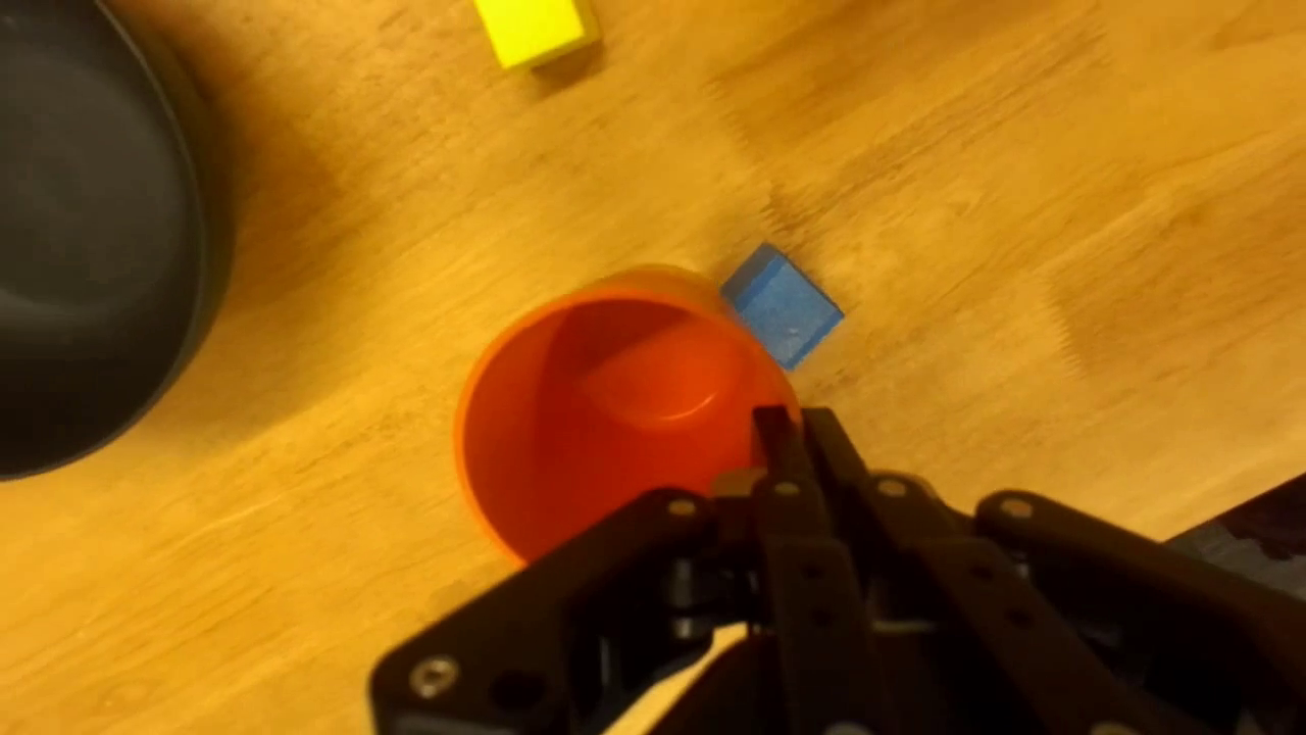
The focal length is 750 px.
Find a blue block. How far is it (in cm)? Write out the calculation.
Pixel: (785, 308)
Edge pixels: (739, 266), (817, 344)
Apparent size = sqrt((817 - 739)**2 + (344 - 266)**2) = 110 px
Actual size ~ 4.0 cm
Depth = focal length * actual size / apparent size = 750 * 4.0 / 110 = 27.3 cm
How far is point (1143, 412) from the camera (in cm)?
31.4
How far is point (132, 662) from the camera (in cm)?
32.9
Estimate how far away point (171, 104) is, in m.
0.198
